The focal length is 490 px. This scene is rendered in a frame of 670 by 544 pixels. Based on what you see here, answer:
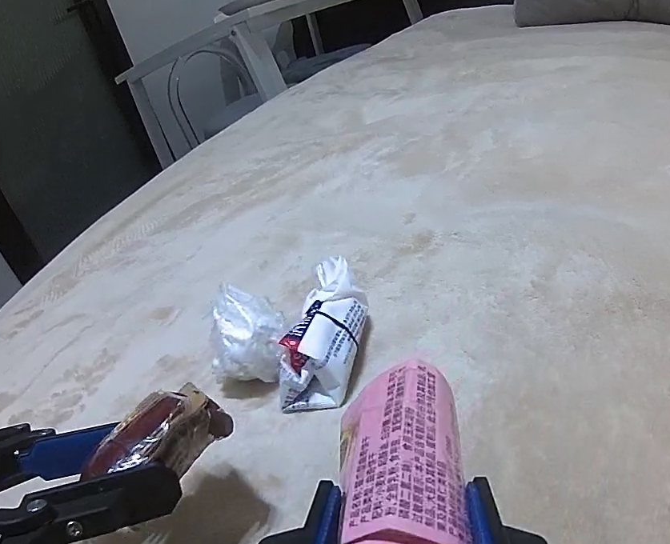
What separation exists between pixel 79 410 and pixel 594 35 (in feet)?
3.608

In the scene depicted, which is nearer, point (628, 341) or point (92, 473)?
point (92, 473)

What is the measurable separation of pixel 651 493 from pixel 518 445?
60 millimetres

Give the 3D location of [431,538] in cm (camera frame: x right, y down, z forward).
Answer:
(1.8, 5.1, 8.4)

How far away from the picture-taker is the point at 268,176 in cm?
56.0

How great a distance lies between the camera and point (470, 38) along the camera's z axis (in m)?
1.089

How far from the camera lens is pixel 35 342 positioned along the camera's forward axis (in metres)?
0.439

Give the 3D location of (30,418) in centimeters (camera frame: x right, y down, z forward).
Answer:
(-24.7, 10.0, 32.5)

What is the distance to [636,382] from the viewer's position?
0.608 ft

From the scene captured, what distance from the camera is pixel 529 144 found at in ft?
1.356

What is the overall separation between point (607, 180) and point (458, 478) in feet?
1.022

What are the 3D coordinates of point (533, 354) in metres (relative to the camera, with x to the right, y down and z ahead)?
(0.096, 0.038, 0.223)

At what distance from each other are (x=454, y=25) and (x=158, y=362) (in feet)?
4.538

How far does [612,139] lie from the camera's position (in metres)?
0.383

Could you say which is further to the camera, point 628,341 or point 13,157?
point 13,157

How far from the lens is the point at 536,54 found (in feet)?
2.542

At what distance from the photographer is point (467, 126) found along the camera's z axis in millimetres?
493

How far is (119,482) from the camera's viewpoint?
13.3cm

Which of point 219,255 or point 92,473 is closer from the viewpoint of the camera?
point 92,473

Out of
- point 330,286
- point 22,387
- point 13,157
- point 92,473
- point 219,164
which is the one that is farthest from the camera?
point 13,157

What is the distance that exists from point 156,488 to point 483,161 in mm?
366

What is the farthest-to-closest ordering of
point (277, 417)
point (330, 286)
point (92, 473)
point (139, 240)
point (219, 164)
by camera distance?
point (219, 164) → point (139, 240) → point (330, 286) → point (277, 417) → point (92, 473)

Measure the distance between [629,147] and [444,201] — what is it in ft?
0.578
